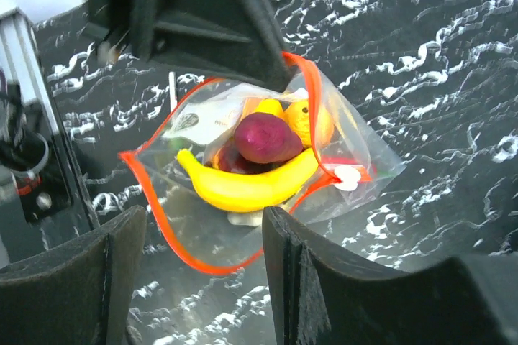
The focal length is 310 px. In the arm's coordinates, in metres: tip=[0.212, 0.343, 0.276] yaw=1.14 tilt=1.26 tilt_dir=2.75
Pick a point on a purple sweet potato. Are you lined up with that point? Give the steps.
Purple sweet potato: pixel (267, 143)
Going straight down, the gripper lands at: (235, 265)
Error right in the image ≈ 0.041 m
Error up in the image ≈ 0.099 m
Image right, in the arm's axes = (cos(yaw), sin(yaw)) = (cos(1.14), sin(1.14)) = (0.418, 0.909)
Image up, in the arm's axes = (-sin(yaw), cos(yaw)) = (-0.909, 0.418)
Move = error right × image right + error up × image up = 0.041 × (0.418, 0.909) + 0.099 × (-0.909, 0.418) = (-0.073, 0.079) m
Target = tip + move = (0.212, 0.343) + (-0.073, 0.079) = (0.139, 0.422) m
Length of the move = √((-0.073)² + 0.079²) = 0.108 m
Lined up (within 0.02 m)? 0.108 ≥ 0.02, so no
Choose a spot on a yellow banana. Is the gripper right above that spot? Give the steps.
Yellow banana: pixel (236, 192)
Going straight down, the gripper lands at: (235, 265)
Error right in the image ≈ 0.009 m
Error up in the image ≈ 0.057 m
Image right, in the arm's axes = (cos(yaw), sin(yaw)) = (cos(1.14), sin(1.14)) = (0.418, 0.909)
Image up, in the arm's axes = (-sin(yaw), cos(yaw)) = (-0.909, 0.418)
Move = error right × image right + error up × image up = 0.009 × (0.418, 0.909) + 0.057 × (-0.909, 0.418) = (-0.048, 0.032) m
Target = tip + move = (0.212, 0.343) + (-0.048, 0.032) = (0.164, 0.375) m
Length of the move = √((-0.048)² + 0.032²) = 0.058 m
Lined up (within 0.02 m)? 0.058 ≥ 0.02, so no
